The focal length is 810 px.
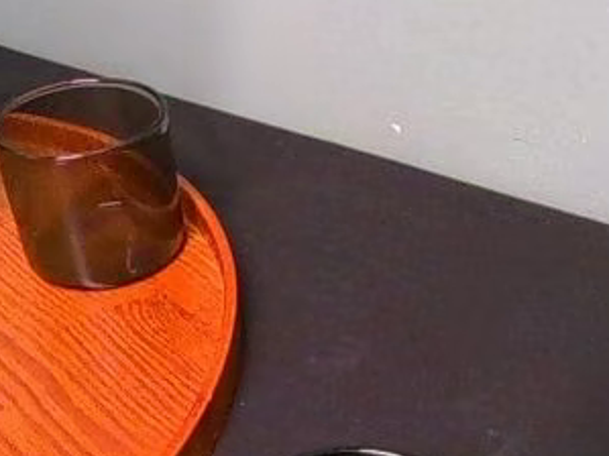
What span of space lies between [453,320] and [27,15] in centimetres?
37.4

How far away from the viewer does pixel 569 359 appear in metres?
0.29

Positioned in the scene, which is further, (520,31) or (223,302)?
(520,31)

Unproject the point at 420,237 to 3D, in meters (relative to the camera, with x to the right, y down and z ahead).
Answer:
(0.051, 0.005, 0.356)

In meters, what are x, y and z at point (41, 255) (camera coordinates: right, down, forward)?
(-0.103, 0.011, 0.317)

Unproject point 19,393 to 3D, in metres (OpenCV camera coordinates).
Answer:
(-0.098, 0.057, 0.271)

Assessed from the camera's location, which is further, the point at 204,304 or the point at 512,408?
the point at 204,304

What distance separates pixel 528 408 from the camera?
0.27 metres

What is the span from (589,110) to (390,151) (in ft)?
0.35

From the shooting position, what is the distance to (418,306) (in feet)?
1.03

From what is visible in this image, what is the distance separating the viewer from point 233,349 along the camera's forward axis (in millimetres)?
280

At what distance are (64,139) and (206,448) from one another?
154mm

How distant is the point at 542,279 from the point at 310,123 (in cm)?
17.2

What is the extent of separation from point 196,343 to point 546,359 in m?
0.13

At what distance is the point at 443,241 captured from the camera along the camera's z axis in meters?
0.35

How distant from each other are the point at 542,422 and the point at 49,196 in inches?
7.60

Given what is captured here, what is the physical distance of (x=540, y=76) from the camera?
1.184 ft

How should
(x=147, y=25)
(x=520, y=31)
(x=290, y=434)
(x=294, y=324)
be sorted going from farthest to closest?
(x=147, y=25) > (x=520, y=31) > (x=294, y=324) > (x=290, y=434)

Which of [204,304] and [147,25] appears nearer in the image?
[204,304]

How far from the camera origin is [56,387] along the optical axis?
0.898 feet

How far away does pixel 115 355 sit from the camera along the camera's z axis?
0.29 m

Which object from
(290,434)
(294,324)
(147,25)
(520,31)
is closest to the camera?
(290,434)

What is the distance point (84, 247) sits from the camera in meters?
0.31
